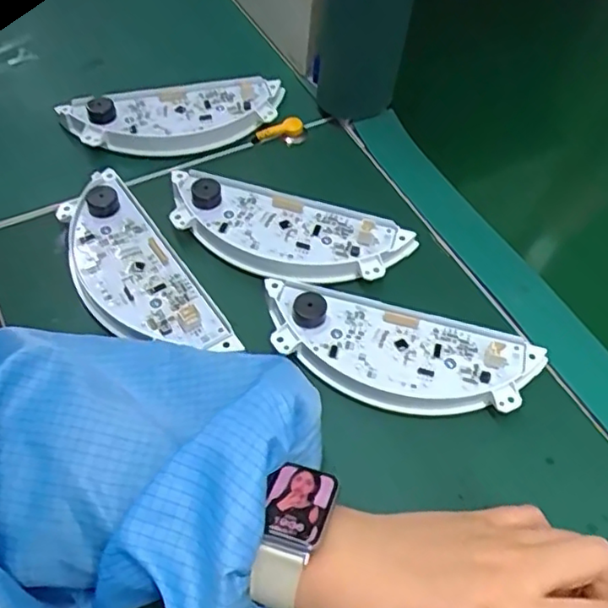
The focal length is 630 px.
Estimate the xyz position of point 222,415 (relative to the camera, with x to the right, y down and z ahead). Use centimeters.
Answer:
(-3.7, 5.0, 28.4)

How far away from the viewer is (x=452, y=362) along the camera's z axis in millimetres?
390

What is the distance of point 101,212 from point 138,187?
6.6cm

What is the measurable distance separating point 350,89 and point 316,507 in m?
0.386

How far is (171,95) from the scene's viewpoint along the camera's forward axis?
0.531 metres

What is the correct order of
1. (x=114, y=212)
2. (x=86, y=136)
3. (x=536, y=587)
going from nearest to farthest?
(x=536, y=587) → (x=114, y=212) → (x=86, y=136)

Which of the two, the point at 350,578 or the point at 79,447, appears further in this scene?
the point at 79,447

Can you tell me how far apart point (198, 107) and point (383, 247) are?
20.2 cm

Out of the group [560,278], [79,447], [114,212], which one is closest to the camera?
[79,447]

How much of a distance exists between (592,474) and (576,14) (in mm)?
661

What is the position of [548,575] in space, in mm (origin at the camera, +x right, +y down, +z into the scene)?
(100, 111, 257)

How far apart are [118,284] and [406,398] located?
0.199 metres

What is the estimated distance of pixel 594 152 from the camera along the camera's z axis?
92.1cm

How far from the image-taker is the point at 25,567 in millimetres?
291

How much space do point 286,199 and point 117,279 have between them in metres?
0.134

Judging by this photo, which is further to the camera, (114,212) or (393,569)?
(114,212)

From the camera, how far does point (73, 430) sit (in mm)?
302

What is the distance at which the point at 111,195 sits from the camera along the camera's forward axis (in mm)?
442

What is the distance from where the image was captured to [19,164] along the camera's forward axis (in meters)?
0.714

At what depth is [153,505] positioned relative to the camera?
0.266m

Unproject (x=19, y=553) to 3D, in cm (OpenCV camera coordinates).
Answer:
(-13.0, 11.4, 28.8)

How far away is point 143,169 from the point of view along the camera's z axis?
495 millimetres

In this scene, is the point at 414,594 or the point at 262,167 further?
the point at 262,167
